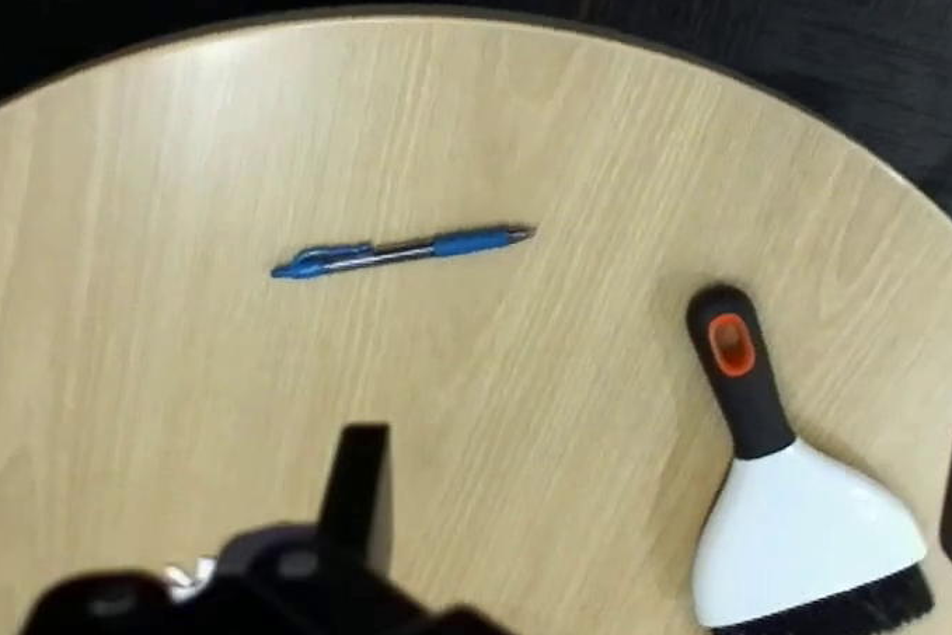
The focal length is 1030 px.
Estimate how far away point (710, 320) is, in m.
0.551
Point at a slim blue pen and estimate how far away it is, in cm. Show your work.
Position in the image: (404, 250)
Edges: (272, 269), (533, 229)
Size in the image = sqrt((533 - 272)^2 + (269 - 229)^2) = 264 px
True size ≈ 13.9 cm
Distance from the camera = focal length * true size / size in the image = 1030 * 13.9 / 264 = 54.2 cm
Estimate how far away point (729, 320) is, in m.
0.554
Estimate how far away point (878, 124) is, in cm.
121.4
